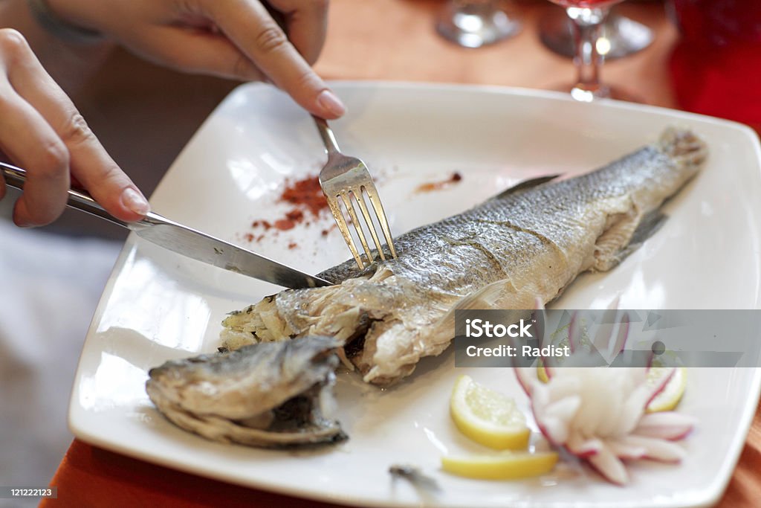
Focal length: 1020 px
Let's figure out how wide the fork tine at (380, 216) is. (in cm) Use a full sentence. Measured across, the fork tine at (380, 216) comes to 0.4 cm.
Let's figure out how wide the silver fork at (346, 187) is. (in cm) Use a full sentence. Measured across, the silver fork at (346, 187) comes to 2.4 cm.
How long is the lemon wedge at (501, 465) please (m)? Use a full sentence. Lengthwise, the lemon wedge at (501, 465) comes in at around 0.046 m.
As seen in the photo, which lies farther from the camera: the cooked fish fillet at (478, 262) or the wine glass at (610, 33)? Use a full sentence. Comparing how far the cooked fish fillet at (478, 262) and the wine glass at (610, 33) are from the camera, the farther is the wine glass.
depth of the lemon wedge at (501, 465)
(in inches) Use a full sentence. From where the picture was taken, the lemon wedge at (501, 465) is about 16.0 in away.
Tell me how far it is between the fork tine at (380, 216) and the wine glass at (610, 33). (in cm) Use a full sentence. The fork tine at (380, 216) and the wine glass at (610, 33) are 28.6 cm apart.
